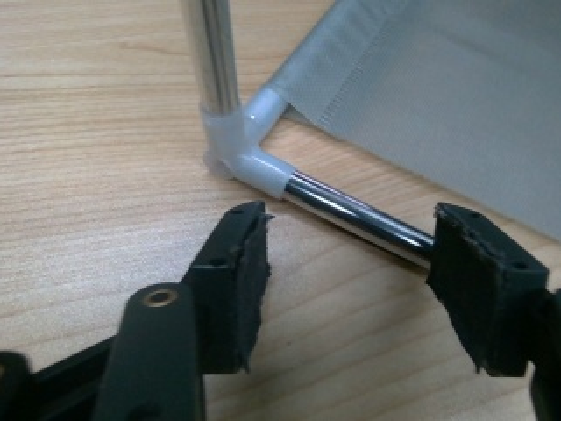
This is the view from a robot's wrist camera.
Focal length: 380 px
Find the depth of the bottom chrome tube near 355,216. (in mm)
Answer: 112 mm
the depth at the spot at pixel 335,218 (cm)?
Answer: 11.4 cm
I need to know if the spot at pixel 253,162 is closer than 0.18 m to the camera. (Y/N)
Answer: Y
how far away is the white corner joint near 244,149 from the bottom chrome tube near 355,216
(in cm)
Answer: 3.9 cm
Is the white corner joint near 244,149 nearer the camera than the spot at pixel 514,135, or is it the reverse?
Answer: the white corner joint near 244,149
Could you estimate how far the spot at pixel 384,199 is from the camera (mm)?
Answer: 123 mm
